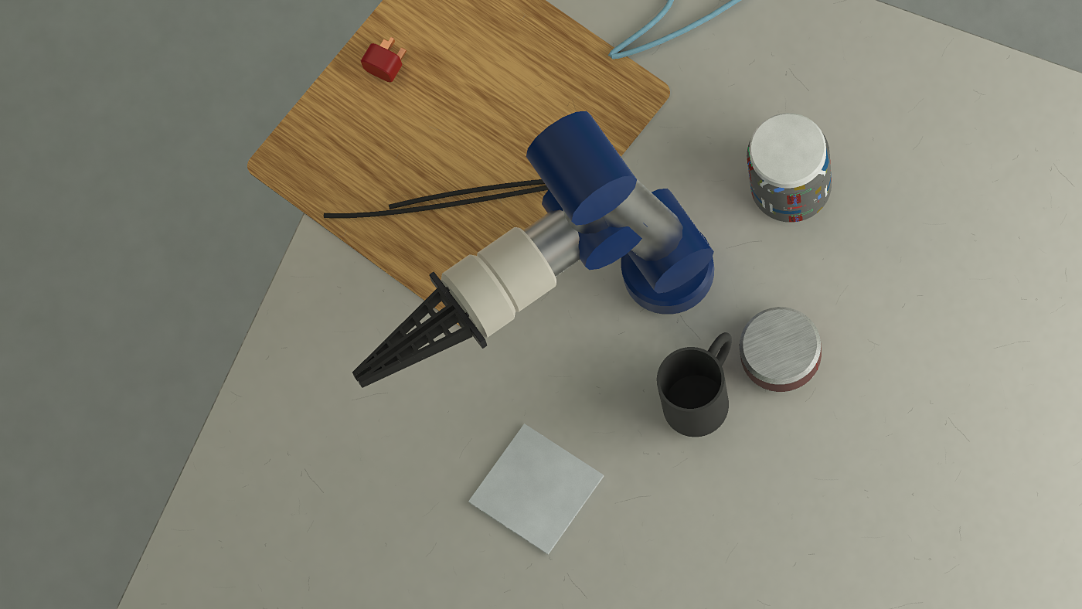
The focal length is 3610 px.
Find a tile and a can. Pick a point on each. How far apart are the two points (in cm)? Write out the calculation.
Tile: at (535, 488), depth ≈ 376.4 cm
Can: at (780, 349), depth ≈ 375.5 cm
Offset in the image plane ≈ 29.3 cm
Depth offset = 376.4 − 375.5 = 0.9 cm
Straight-line distance = √(offset in the image plane² + depth offset²) = √(29.3² + 0.9²) = 29.3 cm
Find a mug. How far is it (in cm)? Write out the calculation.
Pixel: (695, 388)
Opposite edges: (690, 436), (694, 347)
Span in pixels = √((694 − 690)² + (436 − 347)²) = 89 px
True span ≈ 9.6 cm
Distance = focal length × true span ÷ span in pixels = 3610 × 9.6 ÷ 89 = 389.4 cm
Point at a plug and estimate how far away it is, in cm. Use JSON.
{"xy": [382, 60], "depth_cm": 390.3}
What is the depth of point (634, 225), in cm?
356.5
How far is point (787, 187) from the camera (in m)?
3.74
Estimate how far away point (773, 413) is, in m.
3.77
